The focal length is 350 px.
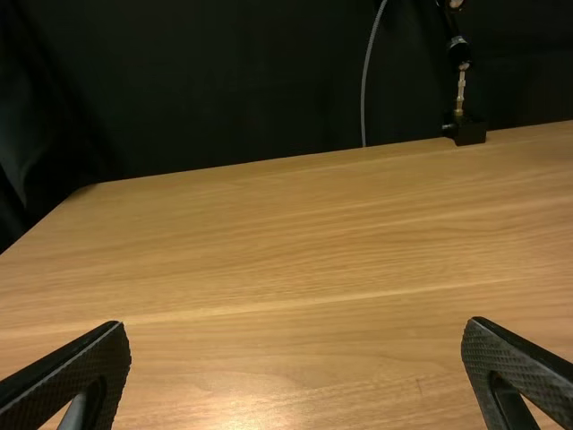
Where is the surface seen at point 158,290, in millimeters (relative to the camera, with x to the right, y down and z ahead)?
(-132, 78, 352)

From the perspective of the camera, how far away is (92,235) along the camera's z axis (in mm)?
471

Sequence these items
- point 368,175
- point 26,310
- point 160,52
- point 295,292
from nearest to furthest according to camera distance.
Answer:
1. point 295,292
2. point 26,310
3. point 368,175
4. point 160,52

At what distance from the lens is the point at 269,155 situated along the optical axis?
697 millimetres

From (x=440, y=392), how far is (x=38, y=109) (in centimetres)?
66.7

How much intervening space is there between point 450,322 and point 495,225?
15.3 centimetres

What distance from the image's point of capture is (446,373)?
0.23 m

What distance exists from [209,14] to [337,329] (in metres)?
0.54

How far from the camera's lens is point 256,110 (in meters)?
0.66

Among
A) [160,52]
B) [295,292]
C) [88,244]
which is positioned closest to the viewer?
[295,292]

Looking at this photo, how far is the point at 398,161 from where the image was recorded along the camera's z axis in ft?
1.76

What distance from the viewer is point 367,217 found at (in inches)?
16.39

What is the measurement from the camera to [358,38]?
0.60 meters

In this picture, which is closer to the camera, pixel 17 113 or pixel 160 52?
pixel 17 113

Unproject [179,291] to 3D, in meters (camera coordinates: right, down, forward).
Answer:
(-0.109, 0.078, 0.346)

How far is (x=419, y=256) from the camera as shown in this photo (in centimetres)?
34.2

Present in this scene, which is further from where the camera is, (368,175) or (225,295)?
(368,175)

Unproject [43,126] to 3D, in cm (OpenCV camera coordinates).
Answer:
(-40.1, -14.1, 56.4)

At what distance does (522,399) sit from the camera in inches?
2.57

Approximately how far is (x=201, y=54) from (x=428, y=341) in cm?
56.9

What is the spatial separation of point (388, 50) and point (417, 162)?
226mm

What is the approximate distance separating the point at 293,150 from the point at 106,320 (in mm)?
467
